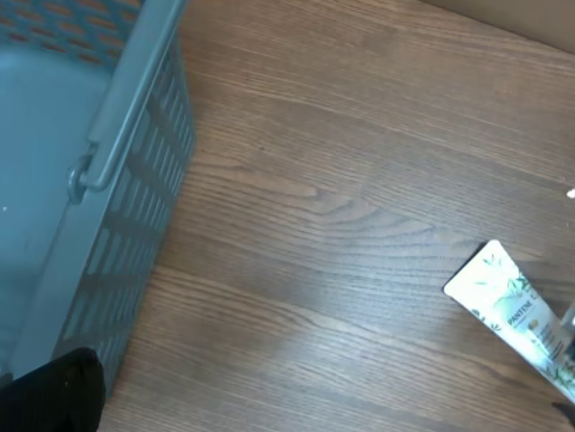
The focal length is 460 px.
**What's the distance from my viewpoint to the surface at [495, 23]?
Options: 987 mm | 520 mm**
520 mm

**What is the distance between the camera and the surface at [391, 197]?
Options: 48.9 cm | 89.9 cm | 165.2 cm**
48.9 cm

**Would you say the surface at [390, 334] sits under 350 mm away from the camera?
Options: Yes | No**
No

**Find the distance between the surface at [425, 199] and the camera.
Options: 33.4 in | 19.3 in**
19.3 in

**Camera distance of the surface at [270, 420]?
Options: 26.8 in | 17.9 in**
17.9 in

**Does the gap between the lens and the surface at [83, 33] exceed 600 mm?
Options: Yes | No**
No

